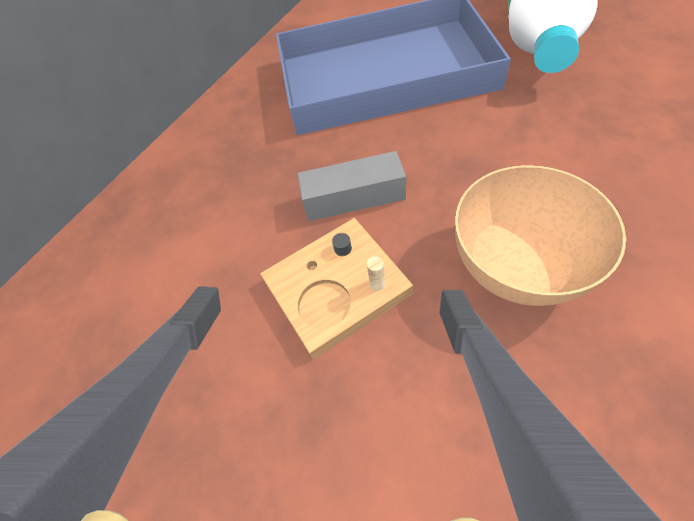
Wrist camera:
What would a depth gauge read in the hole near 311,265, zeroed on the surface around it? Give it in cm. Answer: approximately 0.6 cm
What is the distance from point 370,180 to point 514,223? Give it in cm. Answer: approximately 9.7 cm
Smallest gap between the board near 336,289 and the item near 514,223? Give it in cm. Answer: approximately 3.1 cm
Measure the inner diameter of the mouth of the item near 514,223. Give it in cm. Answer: approximately 8.3 cm
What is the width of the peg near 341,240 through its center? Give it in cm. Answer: approximately 1.1 cm
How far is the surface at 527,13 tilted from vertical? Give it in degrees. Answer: approximately 22°
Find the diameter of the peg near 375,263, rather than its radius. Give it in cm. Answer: approximately 0.9 cm
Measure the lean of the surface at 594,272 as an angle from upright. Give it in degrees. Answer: approximately 23°
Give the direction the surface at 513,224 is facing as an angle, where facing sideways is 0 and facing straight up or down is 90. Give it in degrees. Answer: approximately 88°
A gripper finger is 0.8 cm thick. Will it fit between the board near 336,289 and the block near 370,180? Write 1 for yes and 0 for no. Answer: 1
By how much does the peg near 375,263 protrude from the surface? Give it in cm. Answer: approximately 2.4 cm
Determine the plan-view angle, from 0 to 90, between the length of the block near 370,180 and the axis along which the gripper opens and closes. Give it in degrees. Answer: approximately 12°
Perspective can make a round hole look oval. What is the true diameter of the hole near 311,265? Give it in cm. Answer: approximately 0.7 cm
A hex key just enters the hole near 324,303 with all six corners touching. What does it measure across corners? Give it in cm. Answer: approximately 3.2 cm
